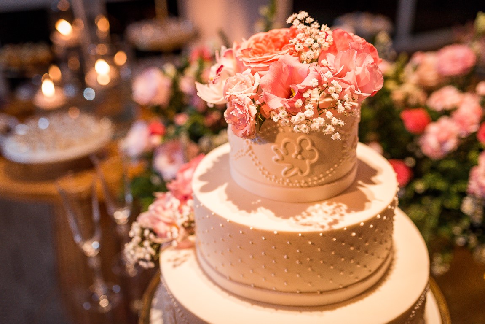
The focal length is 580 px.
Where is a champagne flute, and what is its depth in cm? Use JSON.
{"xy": [87, 234], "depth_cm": 86.6}
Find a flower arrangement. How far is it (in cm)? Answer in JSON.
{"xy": [293, 78], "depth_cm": 61.0}
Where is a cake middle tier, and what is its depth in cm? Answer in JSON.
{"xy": [294, 236], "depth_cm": 64.0}
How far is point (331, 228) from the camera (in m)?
0.643
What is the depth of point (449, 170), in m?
0.938
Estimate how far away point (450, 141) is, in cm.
90.5
